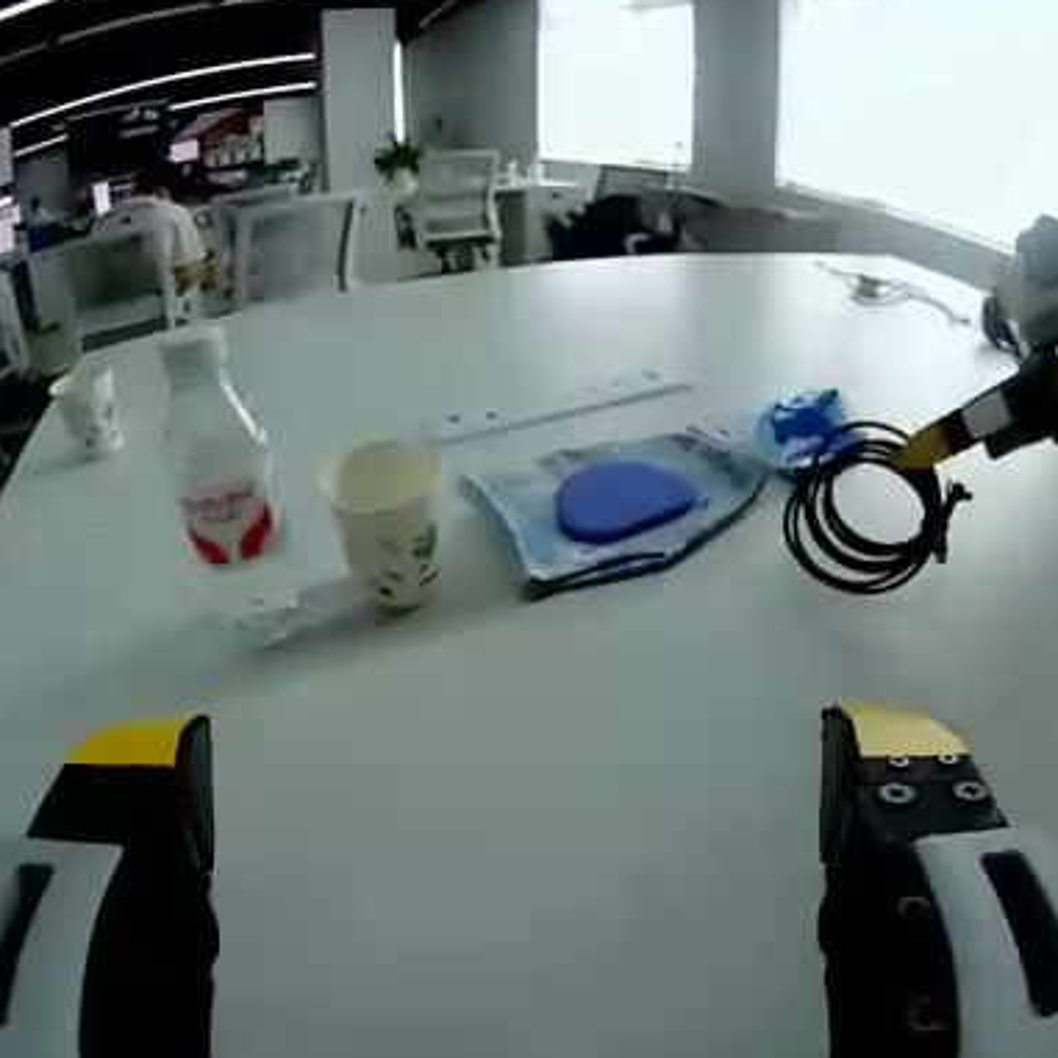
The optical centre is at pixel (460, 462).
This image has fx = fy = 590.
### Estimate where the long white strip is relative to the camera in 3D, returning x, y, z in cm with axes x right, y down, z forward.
(6.7, -6.5, 56.7)

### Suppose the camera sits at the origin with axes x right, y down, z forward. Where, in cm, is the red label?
(-13.1, 3.1, 26.3)

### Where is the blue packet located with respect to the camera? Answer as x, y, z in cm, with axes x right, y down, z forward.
(27.4, -4.0, 47.9)

